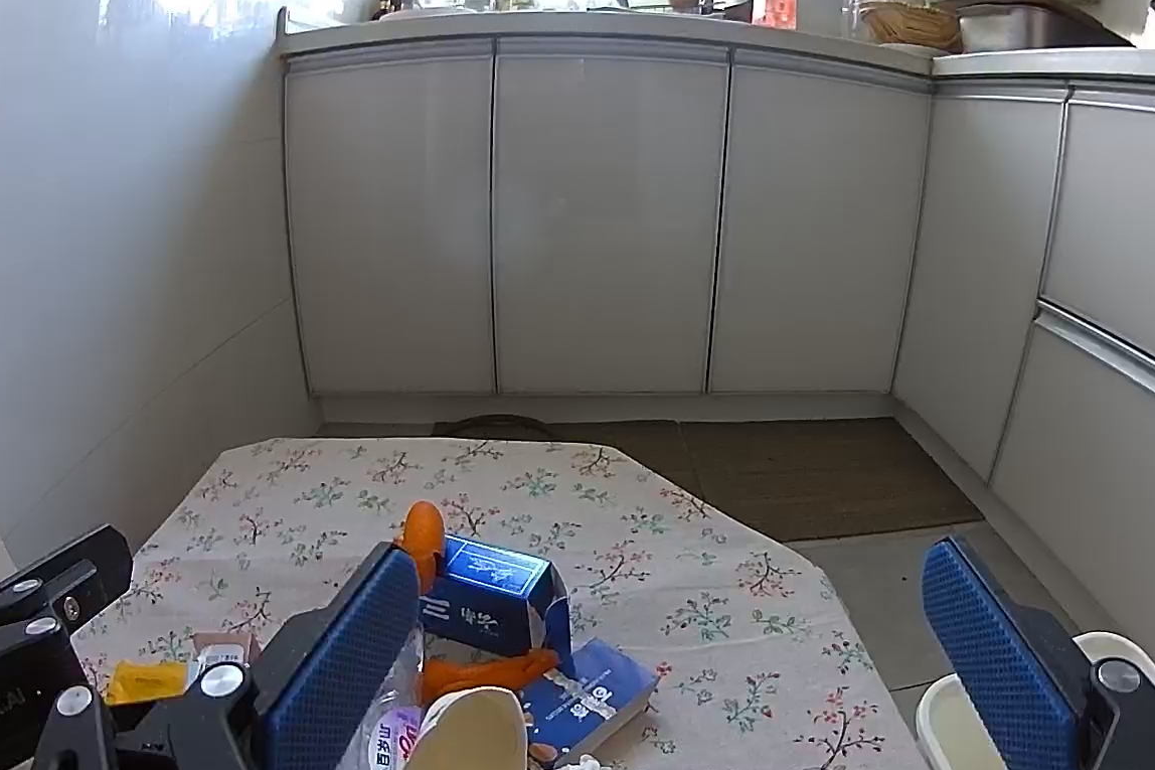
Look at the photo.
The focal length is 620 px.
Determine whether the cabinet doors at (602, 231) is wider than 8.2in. Yes
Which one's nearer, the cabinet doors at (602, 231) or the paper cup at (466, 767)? The paper cup
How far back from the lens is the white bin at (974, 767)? 15.2in
